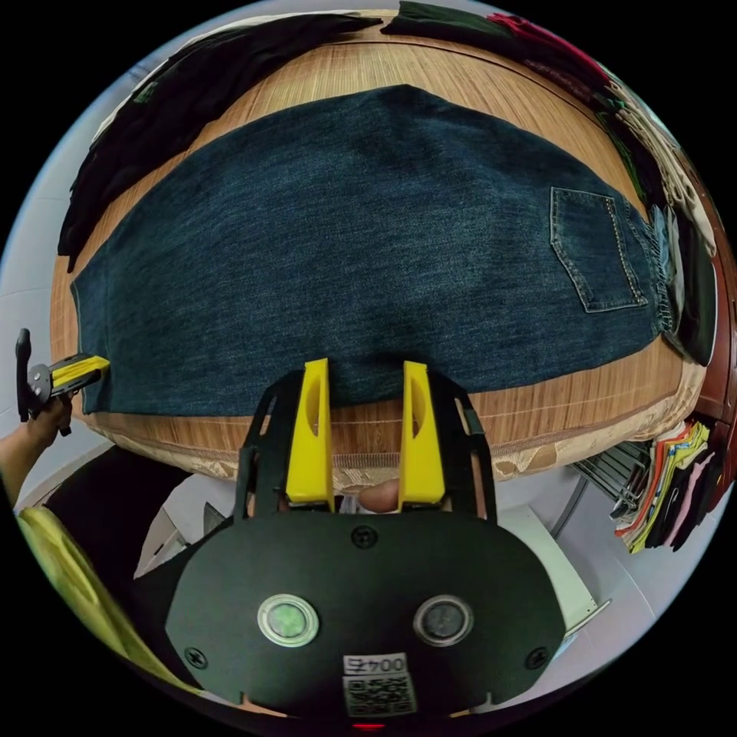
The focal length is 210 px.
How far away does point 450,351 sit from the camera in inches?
5.93

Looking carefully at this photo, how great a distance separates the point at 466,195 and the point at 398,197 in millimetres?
56

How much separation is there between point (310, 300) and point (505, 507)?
114.5 centimetres

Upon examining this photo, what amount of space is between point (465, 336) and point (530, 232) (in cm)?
11.6

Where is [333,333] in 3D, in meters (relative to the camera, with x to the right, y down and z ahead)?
(-0.024, -0.030, 0.155)

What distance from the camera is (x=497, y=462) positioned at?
0.175m

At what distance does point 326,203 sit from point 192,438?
267mm

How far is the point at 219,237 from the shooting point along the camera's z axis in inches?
5.59

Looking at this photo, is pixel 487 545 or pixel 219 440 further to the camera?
pixel 219 440

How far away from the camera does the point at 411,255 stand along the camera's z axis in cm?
14.3

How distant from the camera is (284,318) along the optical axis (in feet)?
0.504

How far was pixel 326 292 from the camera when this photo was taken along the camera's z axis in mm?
151

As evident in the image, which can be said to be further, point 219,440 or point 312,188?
point 219,440

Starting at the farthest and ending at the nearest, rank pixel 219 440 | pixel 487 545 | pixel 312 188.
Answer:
pixel 219 440
pixel 312 188
pixel 487 545

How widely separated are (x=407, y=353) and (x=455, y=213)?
12.1 centimetres

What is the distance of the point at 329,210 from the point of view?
139 millimetres

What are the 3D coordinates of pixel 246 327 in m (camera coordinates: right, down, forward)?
(-0.097, -0.038, 0.156)

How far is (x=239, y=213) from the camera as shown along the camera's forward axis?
0.138 m

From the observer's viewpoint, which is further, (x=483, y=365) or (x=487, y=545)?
(x=483, y=365)

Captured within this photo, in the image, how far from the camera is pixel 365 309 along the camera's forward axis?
0.152 m

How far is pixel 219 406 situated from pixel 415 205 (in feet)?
0.776

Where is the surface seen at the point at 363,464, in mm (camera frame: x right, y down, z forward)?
(-2, 79, 178)

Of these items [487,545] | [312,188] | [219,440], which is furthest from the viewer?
[219,440]
